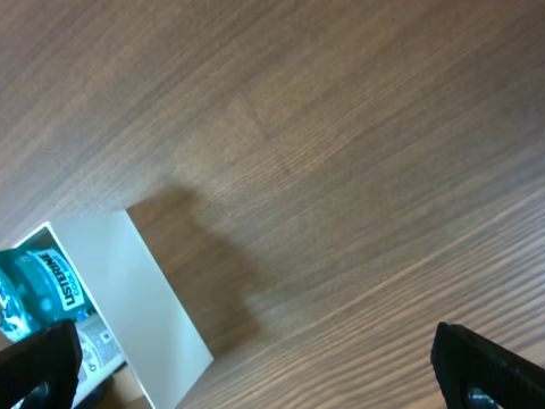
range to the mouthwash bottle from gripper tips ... 250 millimetres.
